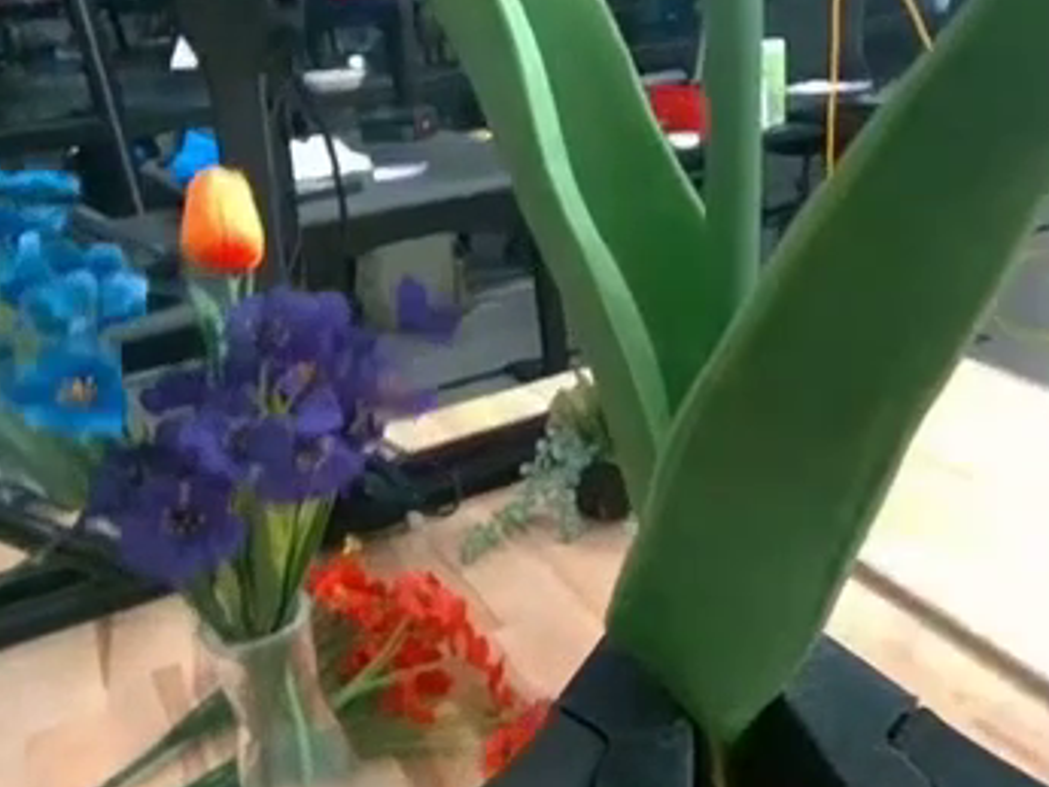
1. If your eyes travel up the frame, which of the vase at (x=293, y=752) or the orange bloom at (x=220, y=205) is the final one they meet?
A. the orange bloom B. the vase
A.
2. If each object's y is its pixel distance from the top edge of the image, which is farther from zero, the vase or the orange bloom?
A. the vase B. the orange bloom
A.
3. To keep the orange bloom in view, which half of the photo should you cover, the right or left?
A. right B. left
A.
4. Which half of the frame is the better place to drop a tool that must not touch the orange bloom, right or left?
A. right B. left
A.
